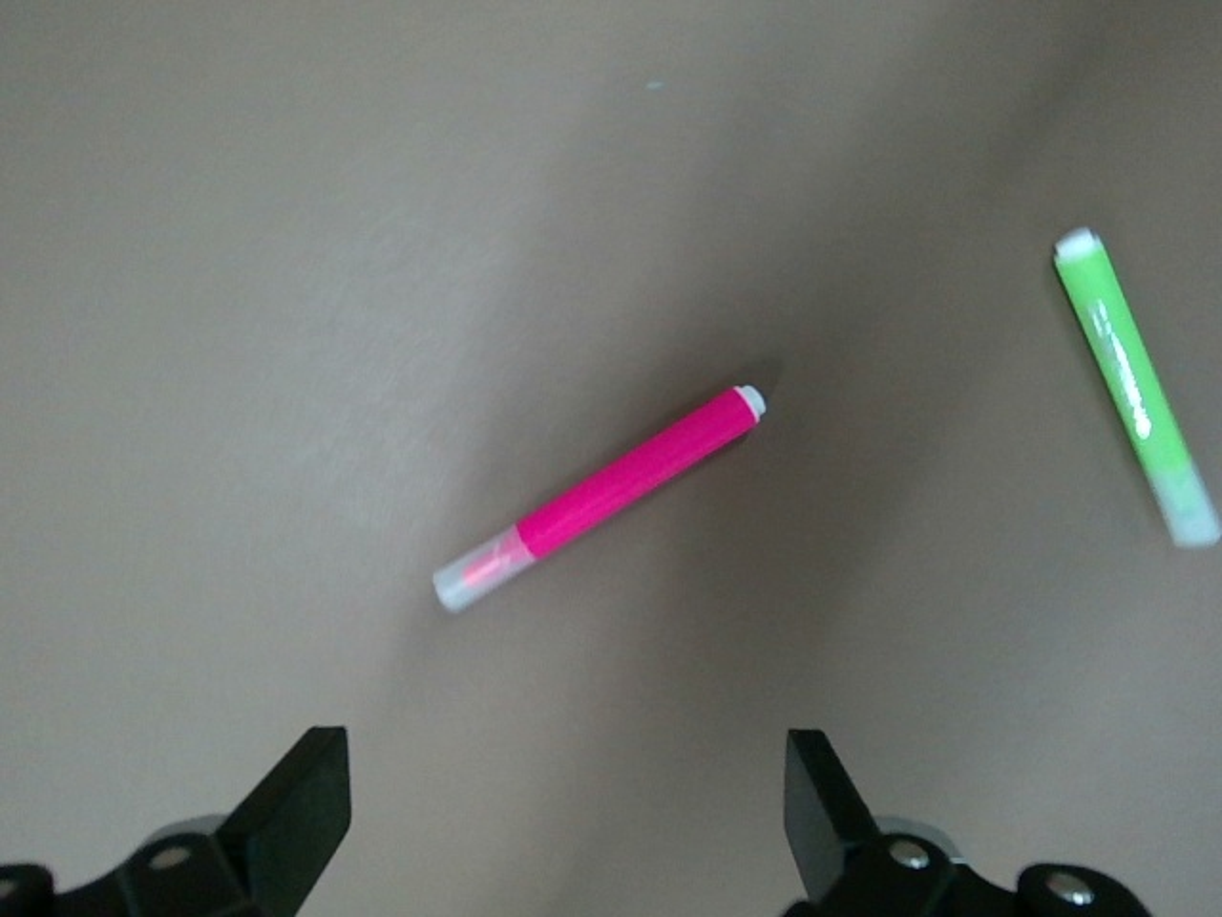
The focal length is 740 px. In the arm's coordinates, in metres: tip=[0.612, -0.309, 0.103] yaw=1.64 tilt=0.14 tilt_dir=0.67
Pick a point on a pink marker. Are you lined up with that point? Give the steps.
Pink marker: at (602, 497)
Where the gripper would land: (564, 587)
Error right in the picture ≈ 0.013 m
Error up in the picture ≈ 0.033 m
Picture right, in the arm's axes = (cos(yaw), sin(yaw)) = (cos(1.64), sin(1.64)) = (-0.069, 0.998)
Picture up, in the arm's axes = (-sin(yaw), cos(yaw)) = (-0.998, -0.069)
Move = error right * picture right + error up * picture up = 0.013 * (-0.069, 0.998) + 0.033 * (-0.998, -0.069) = (-0.034, 0.011) m
New position = tip + move = (0.612, -0.309) + (-0.034, 0.011) = (0.578, -0.298) m
Length of the move = sqrt((-0.034)^2 + 0.011^2) = 0.036 m
Lined up (within 0.02 m)? 0.036 >= 0.02, so no
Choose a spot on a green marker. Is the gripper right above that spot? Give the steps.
Green marker: at (1137, 388)
Where the gripper would land: (564, 587)
Error right in the picture ≈ 0.204 m
Error up in the picture ≈ 0.064 m
Picture right, in the arm's axes = (cos(yaw), sin(yaw)) = (cos(1.64), sin(1.64)) = (-0.069, 0.998)
Picture up, in the arm's axes = (-sin(yaw), cos(yaw)) = (-0.998, -0.069)
Move = error right * picture right + error up * picture up = 0.204 * (-0.069, 0.998) + 0.064 * (-0.998, -0.069) = (-0.078, 0.199) m
New position = tip + move = (0.612, -0.309) + (-0.078, 0.199) = (0.534, -0.110) m
Length of the move = sqrt((-0.078)^2 + 0.199^2) = 0.214 m
Lined up (within 0.02 m)? 0.214 >= 0.02, so no
